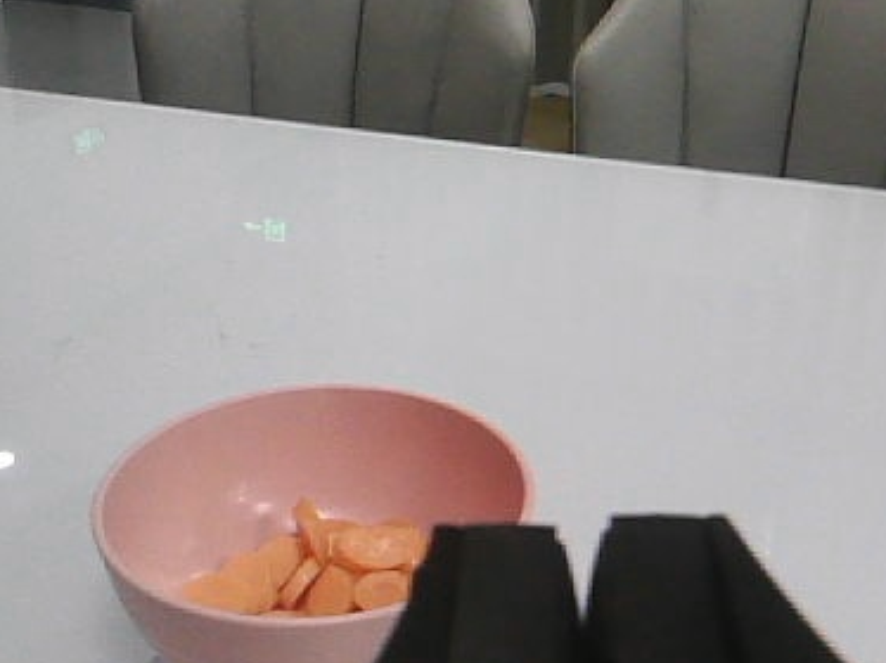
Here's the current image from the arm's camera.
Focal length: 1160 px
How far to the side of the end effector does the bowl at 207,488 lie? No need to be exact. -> Left by 13 cm
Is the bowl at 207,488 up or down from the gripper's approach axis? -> Down
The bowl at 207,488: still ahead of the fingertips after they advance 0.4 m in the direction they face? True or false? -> False
